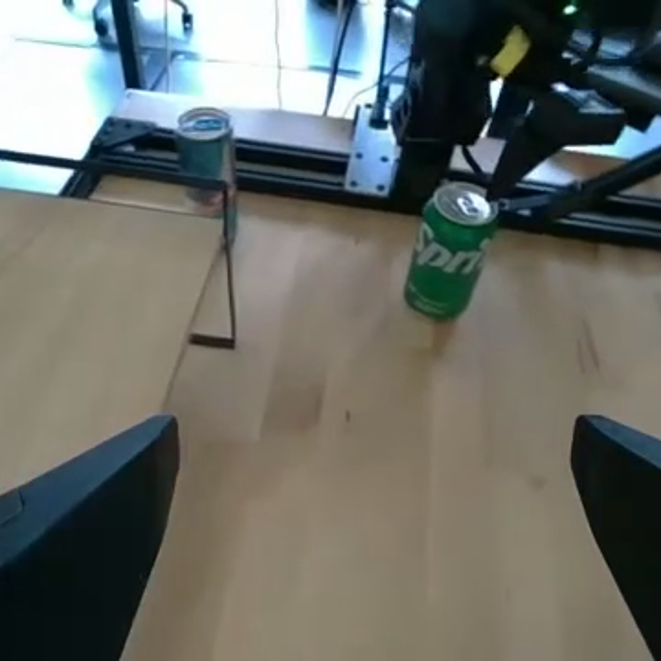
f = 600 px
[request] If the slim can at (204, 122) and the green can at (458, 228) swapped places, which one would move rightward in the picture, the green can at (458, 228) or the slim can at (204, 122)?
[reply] The slim can
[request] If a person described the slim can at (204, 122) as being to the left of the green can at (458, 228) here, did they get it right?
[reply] Yes
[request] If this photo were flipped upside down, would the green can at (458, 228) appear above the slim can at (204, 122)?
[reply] Yes
